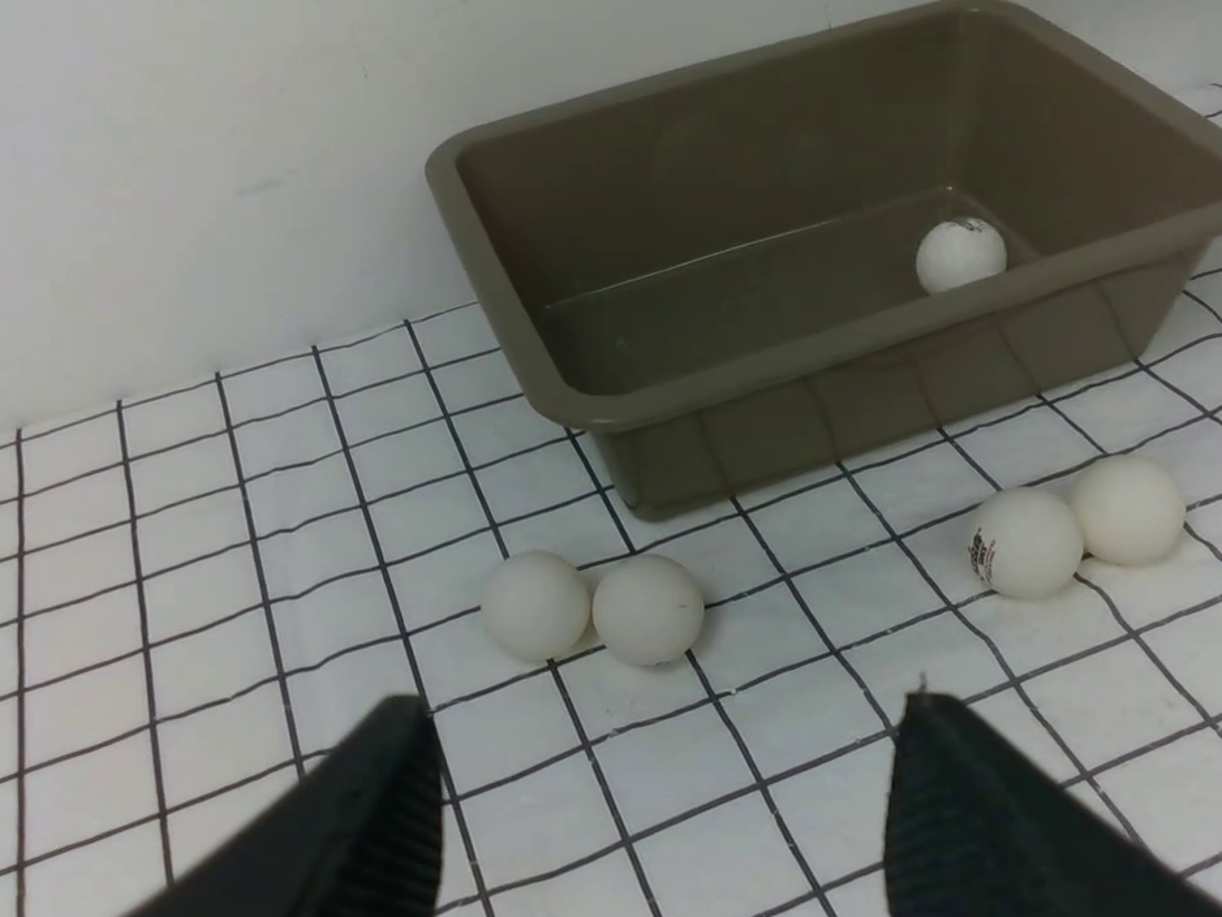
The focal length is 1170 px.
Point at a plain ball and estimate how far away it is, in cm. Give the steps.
Location: (648, 601)
Edges: (599, 635), (698, 586)
Size in pixels = sqrt((698 - 599)^2 + (635 - 586)^2) = 110 px
Real size ≈ 4.0 cm
Depth = focal length * real size / size in pixels = 1170 * 4.0 / 110 = 42.5 cm
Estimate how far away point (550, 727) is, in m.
0.42
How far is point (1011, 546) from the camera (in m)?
0.42
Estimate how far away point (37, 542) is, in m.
0.52
